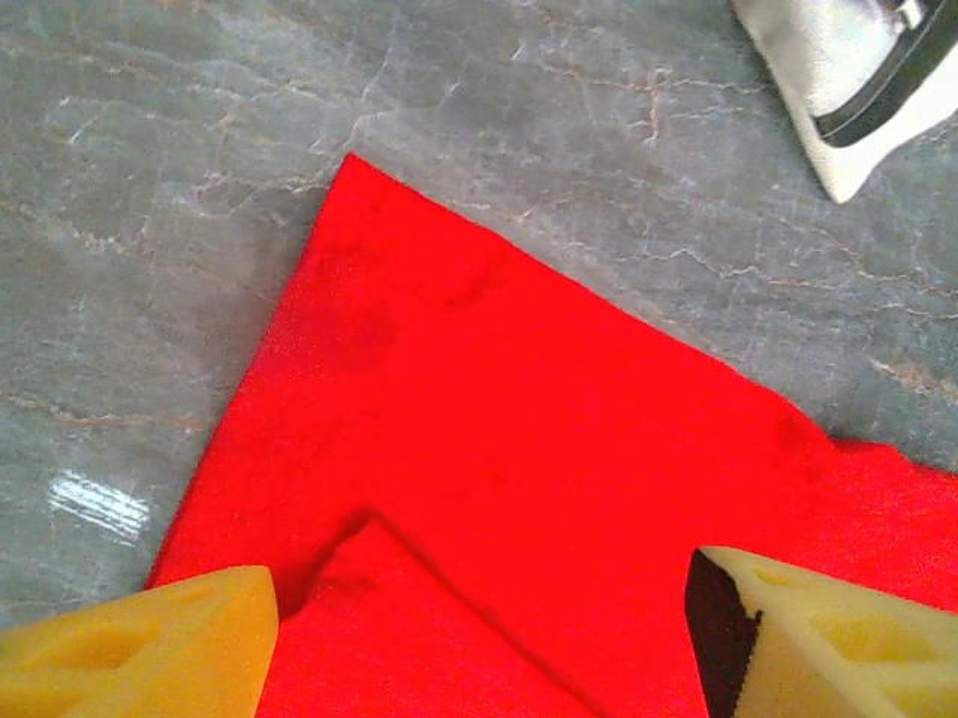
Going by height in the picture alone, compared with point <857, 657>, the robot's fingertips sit higher.
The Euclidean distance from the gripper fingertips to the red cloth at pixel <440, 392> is 8.7 cm.
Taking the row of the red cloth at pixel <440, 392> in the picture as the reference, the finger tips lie below it.
